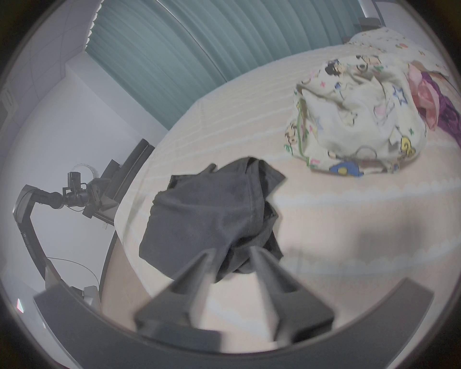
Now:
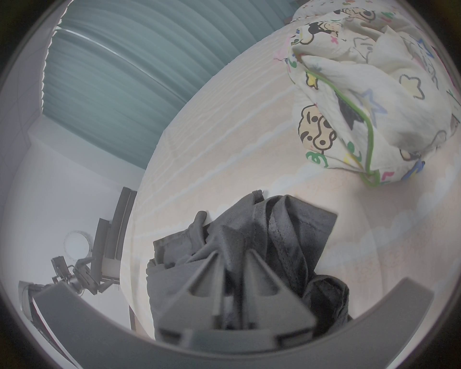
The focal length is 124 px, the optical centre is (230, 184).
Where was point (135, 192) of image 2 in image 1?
[152, 146]
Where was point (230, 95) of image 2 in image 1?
[264, 92]
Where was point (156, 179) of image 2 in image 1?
[181, 138]
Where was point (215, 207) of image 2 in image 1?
[223, 162]
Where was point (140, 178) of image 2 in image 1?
[163, 135]
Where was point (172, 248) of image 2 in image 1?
[183, 182]
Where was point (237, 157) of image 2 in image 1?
[248, 138]
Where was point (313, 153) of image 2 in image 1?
[287, 145]
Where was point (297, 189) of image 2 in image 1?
[273, 162]
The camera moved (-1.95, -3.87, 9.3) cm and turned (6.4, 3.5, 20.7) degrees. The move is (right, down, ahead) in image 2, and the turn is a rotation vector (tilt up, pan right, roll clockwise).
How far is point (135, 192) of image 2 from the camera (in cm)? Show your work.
In image 1: (152, 146)
Lens distortion: too large to triangulate
Depth ~ 187.0 cm
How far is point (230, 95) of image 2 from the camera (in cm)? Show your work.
In image 1: (264, 92)
Lens distortion: too large to triangulate
Depth ~ 31.9 cm
